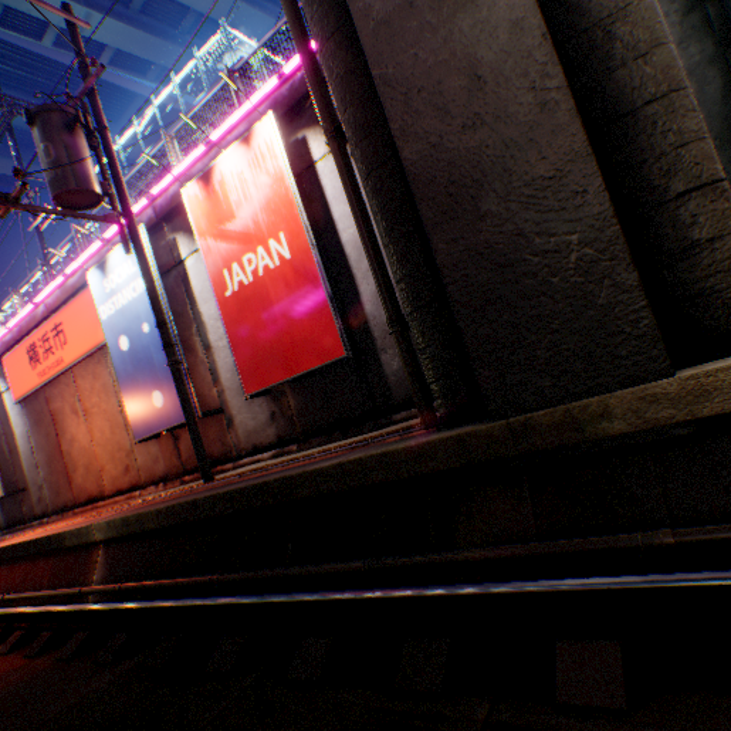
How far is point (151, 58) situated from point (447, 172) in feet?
131

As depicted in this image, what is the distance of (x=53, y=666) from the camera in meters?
5.46

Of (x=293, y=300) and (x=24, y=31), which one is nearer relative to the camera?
(x=293, y=300)

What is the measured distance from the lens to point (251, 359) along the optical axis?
28.8ft

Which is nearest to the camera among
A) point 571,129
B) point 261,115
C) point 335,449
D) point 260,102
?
point 571,129

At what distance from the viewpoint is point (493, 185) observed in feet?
12.8

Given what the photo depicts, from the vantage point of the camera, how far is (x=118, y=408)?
12.8 metres

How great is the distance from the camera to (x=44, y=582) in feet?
31.2

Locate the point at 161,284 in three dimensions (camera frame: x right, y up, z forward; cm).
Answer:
(-441, 176, 1006)

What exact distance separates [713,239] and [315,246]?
5595 mm

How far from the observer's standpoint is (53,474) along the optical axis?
15.5 meters

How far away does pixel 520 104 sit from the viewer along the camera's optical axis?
370 cm

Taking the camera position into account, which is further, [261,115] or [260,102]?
[260,102]

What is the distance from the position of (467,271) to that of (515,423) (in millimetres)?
1440

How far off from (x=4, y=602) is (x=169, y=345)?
7199mm

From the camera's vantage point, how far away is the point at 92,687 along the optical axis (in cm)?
450

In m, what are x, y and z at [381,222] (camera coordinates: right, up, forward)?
(0.18, 1.60, 5.04)

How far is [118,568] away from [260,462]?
301cm

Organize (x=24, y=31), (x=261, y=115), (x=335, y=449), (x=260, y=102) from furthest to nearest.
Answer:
(x=24, y=31) > (x=260, y=102) > (x=261, y=115) > (x=335, y=449)

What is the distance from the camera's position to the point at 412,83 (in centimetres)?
419

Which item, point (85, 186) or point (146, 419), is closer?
point (85, 186)

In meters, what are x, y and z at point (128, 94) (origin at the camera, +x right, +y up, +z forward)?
(-20.45, 23.52, 40.27)

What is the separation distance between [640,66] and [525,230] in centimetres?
154
